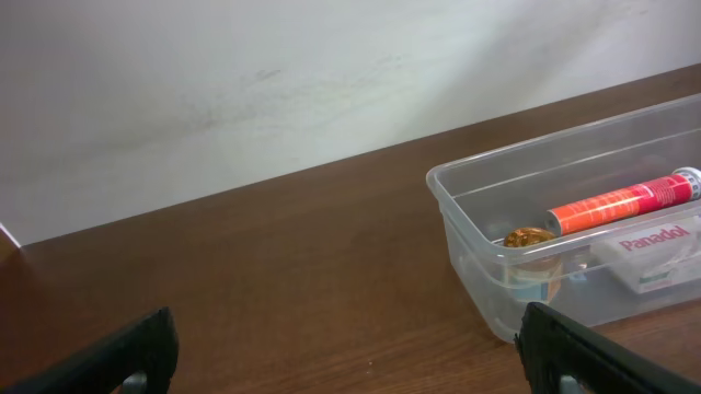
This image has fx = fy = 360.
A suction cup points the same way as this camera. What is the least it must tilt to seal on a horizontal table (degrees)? 61 degrees
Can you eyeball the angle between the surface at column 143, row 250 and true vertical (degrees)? 90 degrees
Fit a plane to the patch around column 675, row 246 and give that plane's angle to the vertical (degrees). 7 degrees
